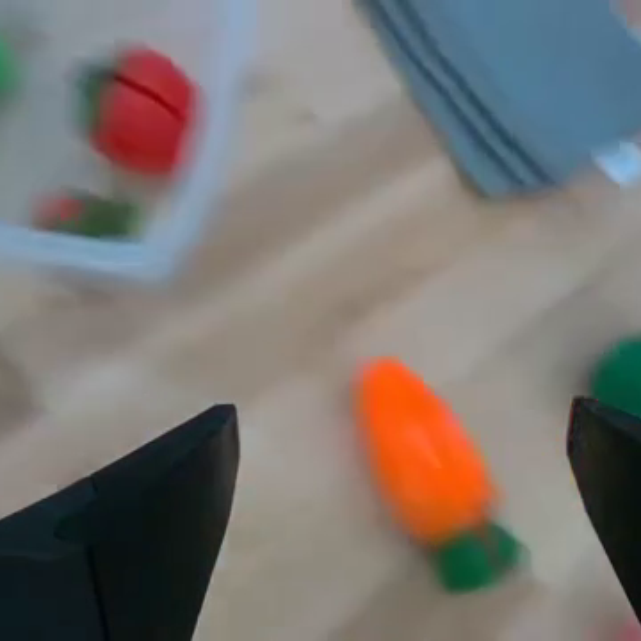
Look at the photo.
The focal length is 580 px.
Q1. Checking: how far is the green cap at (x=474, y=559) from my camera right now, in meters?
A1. 0.205 m

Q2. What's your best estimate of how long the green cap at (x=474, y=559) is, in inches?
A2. 1.2 in

